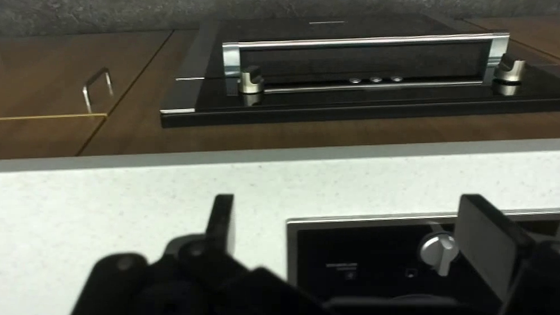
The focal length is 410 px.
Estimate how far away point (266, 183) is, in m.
0.41
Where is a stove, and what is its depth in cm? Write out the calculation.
Location: (391, 66)
Edges: (176, 74), (547, 59)
Span in pixels = sqrt((547 - 176)^2 + (74 - 59)^2) = 371 px
Actual span ≈ 59.3 cm
Distance = focal length * actual span / span in pixels = 410 * 59.3 / 371 = 65.5 cm
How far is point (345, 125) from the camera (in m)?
0.51
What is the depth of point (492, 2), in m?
1.17
